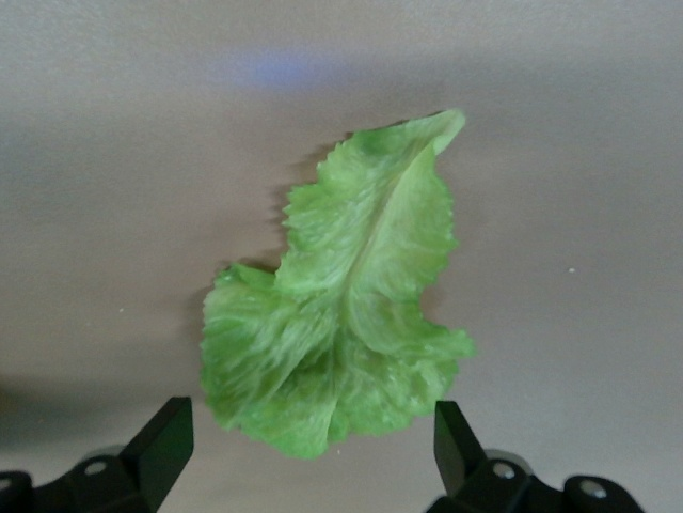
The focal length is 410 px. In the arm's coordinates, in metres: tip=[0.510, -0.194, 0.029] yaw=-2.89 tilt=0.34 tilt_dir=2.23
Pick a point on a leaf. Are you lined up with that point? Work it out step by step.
Leaf: pixel (321, 350)
Going straight down, the gripper lands at: (312, 370)
Error right in the picture ≈ 0.005 m
Error up in the picture ≈ 0.010 m
Picture right, in the arm's axes = (cos(yaw), sin(yaw)) = (cos(-2.89), sin(-2.89)) = (-0.969, -0.249)
Picture up, in the arm's axes = (-sin(yaw), cos(yaw)) = (0.249, -0.969)
Move = error right × picture right + error up × picture up = 0.005 × (-0.969, -0.249) + 0.010 × (0.249, -0.969) = (-0.002, -0.011) m
Target = tip + move = (0.510, -0.194) + (-0.002, -0.011) = (0.508, -0.205) m
Length of the move = √((-0.002)² + (-0.011)²) = 0.011 m
Lined up (within 0.02 m)? 0.011 < 0.02, so yes
